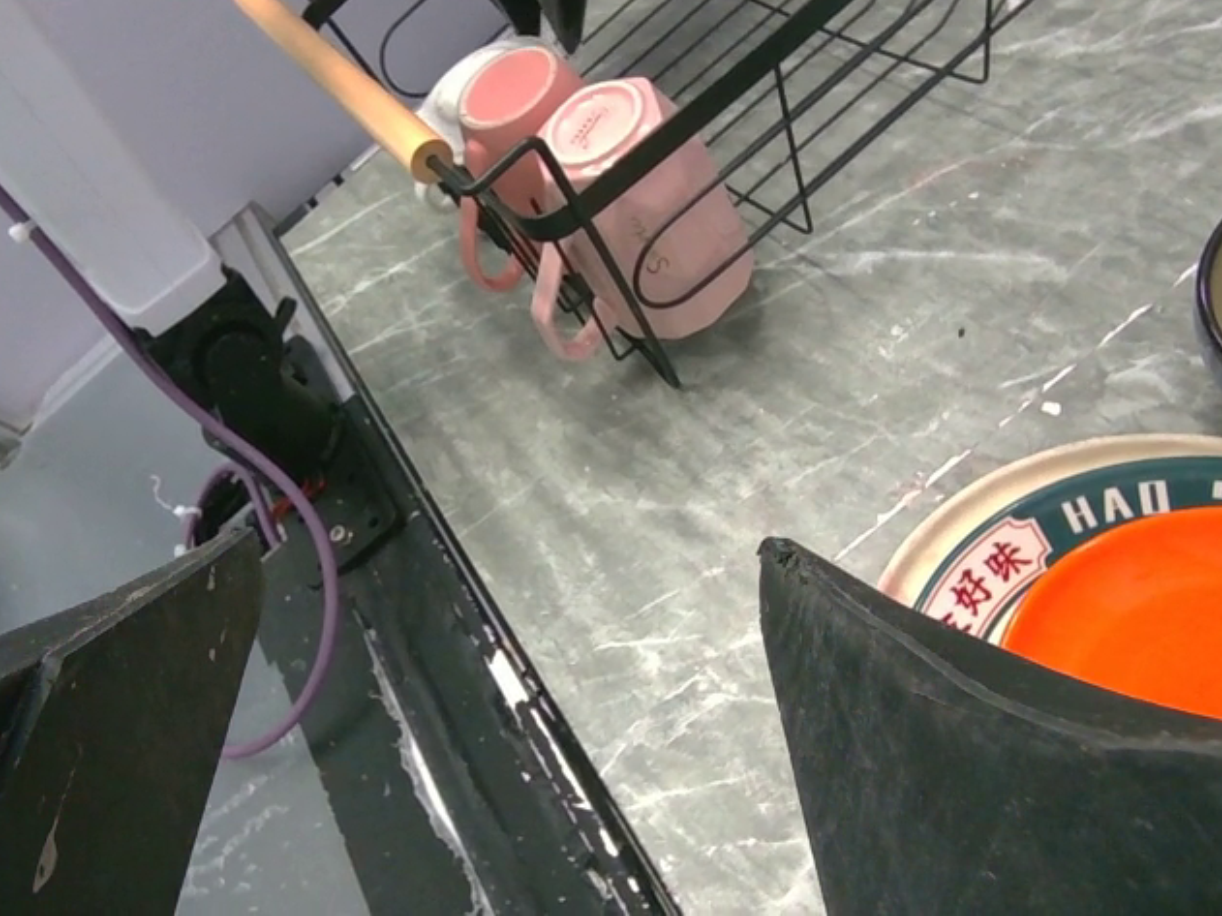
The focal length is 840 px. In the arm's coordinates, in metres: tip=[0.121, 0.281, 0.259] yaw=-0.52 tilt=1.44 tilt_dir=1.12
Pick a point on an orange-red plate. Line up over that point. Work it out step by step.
Orange-red plate: at (1191, 616)
Going straight down, the gripper lands at: (803, 785)
Error right in the picture ≈ 0.140 m
Error up in the picture ≈ 0.037 m
Picture right, in the arm's axes = (cos(yaw), sin(yaw)) = (cos(-0.52), sin(-0.52)) = (0.868, -0.497)
Picture up, in the arm's axes = (-sin(yaw), cos(yaw)) = (0.497, 0.868)
Move = error right · picture right + error up · picture up = 0.140 · (0.868, -0.497) + 0.037 · (0.497, 0.868) = (0.140, -0.037) m
Goal = tip + move = (0.121, 0.281) + (0.140, -0.037) = (0.261, 0.244) m
Distance to move = √(0.140² + (-0.037)²) = 0.145 m
Lined up before the move (within 0.02 m)? 0.145 ≥ 0.02, so no
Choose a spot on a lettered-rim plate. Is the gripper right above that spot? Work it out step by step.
Lettered-rim plate: at (1037, 539)
Going straight down, the gripper lands at: (803, 785)
Error right in the picture ≈ 0.105 m
Error up in the picture ≈ 0.075 m
Picture right, in the arm's axes = (cos(yaw), sin(yaw)) = (cos(-0.52), sin(-0.52)) = (0.868, -0.497)
Picture up, in the arm's axes = (-sin(yaw), cos(yaw)) = (0.497, 0.868)
Move = error right · picture right + error up · picture up = 0.105 · (0.868, -0.497) + 0.075 · (0.497, 0.868) = (0.128, 0.013) m
Goal = tip + move = (0.121, 0.281) + (0.128, 0.013) = (0.249, 0.294) m
Distance to move = √(0.128² + 0.013²) = 0.129 m
Lined up (within 0.02 m)? 0.129 ≥ 0.02, so no
